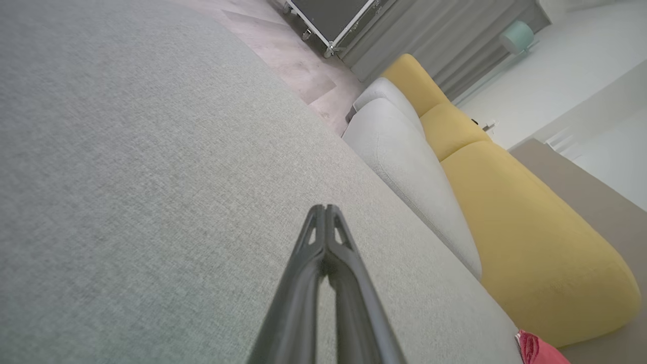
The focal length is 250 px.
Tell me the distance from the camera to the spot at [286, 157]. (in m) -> 0.254m
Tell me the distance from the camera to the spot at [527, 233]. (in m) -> 0.811m
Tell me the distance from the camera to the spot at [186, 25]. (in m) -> 0.291m
